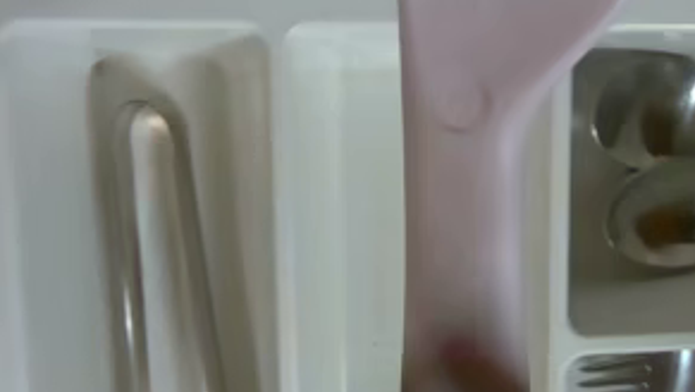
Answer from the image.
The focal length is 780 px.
[INFO] the spot at 25,273 depth value: 24.9 cm
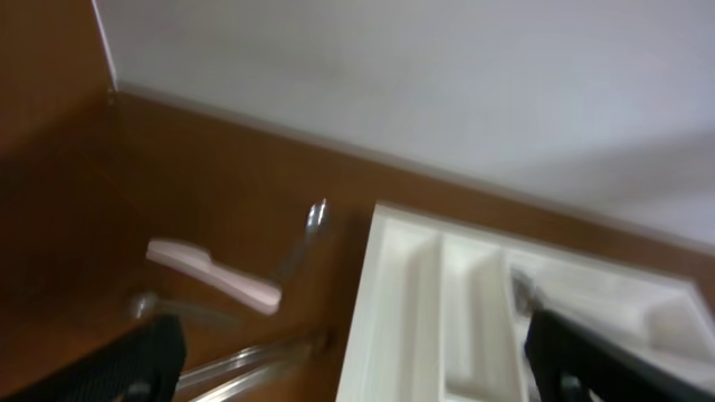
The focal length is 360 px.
[INFO] the spot at 232,107 depth value: 65.3 cm
